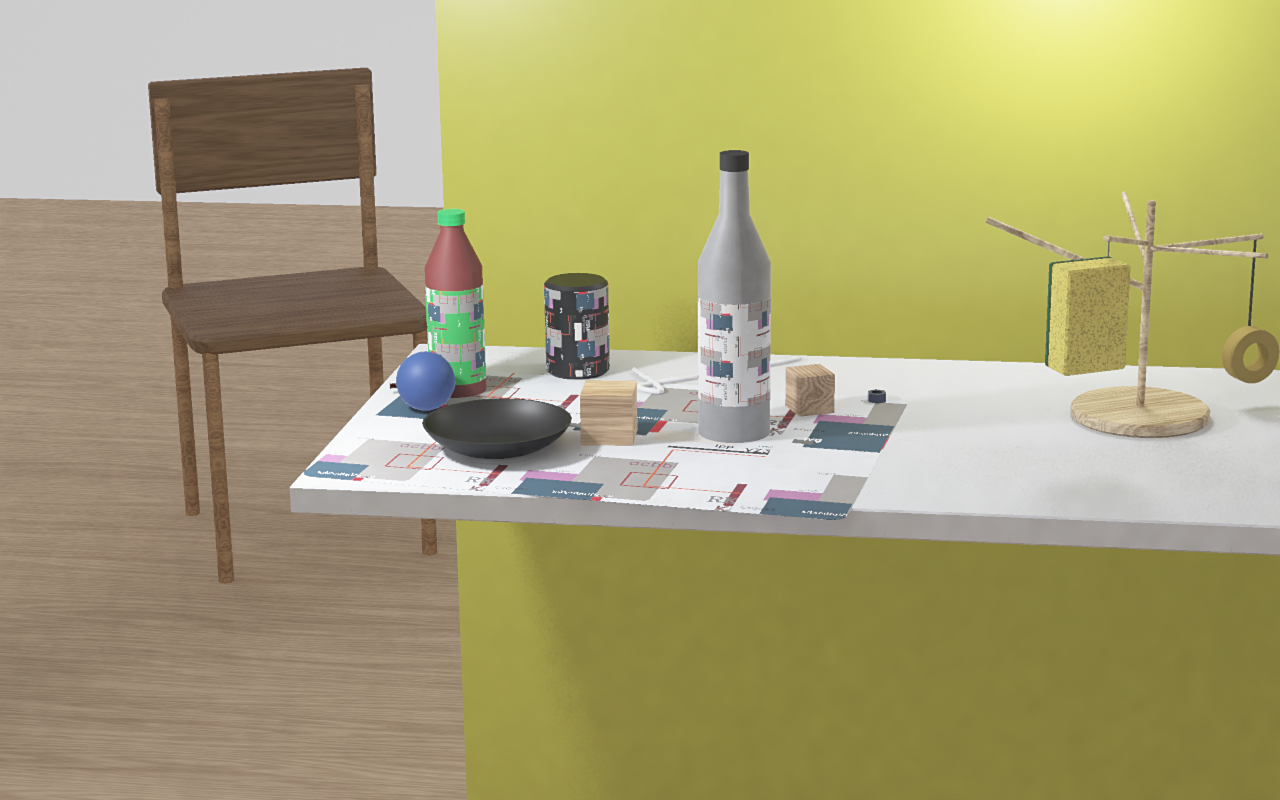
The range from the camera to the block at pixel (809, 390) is 2.45 m.
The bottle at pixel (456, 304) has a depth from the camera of 2.50 m.
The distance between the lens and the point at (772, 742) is 3.05 m.
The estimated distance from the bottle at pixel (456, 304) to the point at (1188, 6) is 0.94 m.
